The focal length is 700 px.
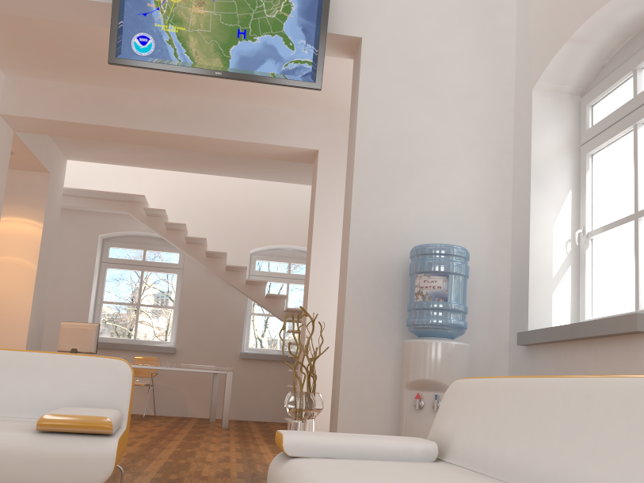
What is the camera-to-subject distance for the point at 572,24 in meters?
4.17

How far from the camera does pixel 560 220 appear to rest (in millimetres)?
4526

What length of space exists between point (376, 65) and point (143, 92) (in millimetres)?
3174

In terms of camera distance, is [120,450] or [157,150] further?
[157,150]

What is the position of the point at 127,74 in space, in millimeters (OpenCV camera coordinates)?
(-1852, -1590, 6810)

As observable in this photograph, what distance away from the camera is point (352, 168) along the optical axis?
4.78 m

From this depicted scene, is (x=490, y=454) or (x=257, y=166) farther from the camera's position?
(x=257, y=166)

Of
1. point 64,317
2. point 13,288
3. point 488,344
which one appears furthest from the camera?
point 64,317

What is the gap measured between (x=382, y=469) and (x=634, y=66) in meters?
3.11

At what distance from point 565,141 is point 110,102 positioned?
14.9 feet

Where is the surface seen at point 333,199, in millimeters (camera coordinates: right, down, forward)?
(123, -434, 7228)

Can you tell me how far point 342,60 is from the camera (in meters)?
6.18

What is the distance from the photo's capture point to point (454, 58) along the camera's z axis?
4988 millimetres

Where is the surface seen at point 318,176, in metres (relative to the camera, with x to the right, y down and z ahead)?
(-0.03, -0.67, 7.25)

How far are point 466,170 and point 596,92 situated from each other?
96 centimetres

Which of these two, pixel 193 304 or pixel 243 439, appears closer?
pixel 243 439

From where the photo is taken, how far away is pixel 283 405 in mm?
10616

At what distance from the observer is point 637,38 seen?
4.08m

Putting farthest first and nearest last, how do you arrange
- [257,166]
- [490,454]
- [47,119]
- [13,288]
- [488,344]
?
[257,166]
[13,288]
[47,119]
[488,344]
[490,454]

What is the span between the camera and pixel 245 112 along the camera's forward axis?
7.28m

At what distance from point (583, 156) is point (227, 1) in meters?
2.53

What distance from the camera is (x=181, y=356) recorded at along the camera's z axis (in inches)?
416

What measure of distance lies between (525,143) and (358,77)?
1.23m
